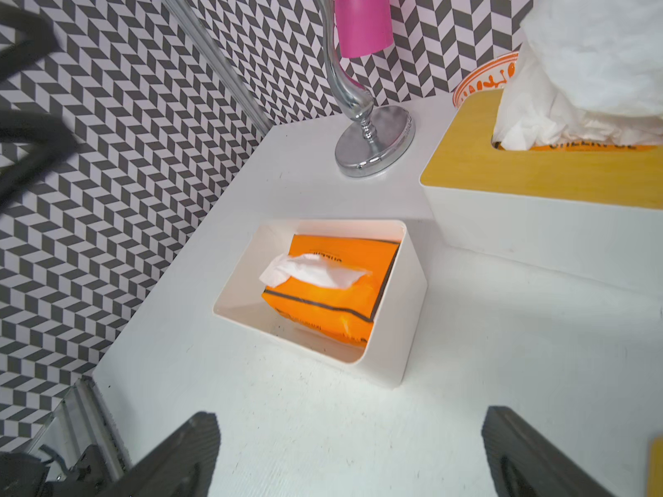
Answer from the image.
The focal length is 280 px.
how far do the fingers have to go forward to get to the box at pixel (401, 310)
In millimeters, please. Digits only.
149
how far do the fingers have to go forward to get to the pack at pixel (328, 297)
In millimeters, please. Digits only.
161
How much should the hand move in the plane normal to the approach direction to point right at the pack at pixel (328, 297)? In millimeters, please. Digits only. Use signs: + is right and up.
(-3, -63)
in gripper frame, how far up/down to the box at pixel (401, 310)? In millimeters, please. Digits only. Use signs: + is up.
-67
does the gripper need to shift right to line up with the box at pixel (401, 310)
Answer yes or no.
Yes
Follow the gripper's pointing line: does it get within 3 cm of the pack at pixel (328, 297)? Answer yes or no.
No
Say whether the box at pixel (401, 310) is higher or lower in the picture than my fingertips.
Higher
